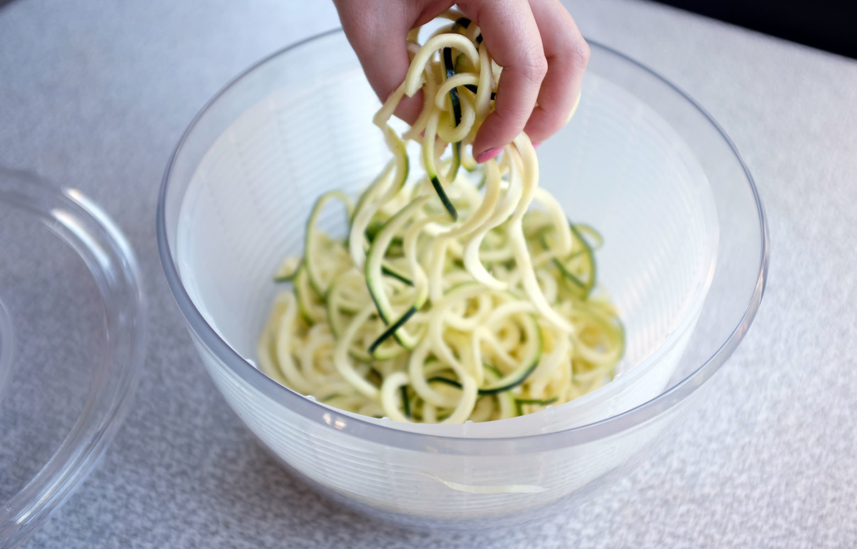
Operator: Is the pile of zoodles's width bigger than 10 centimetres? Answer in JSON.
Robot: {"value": true}
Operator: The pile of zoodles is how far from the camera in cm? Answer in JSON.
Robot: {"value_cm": 46.5}
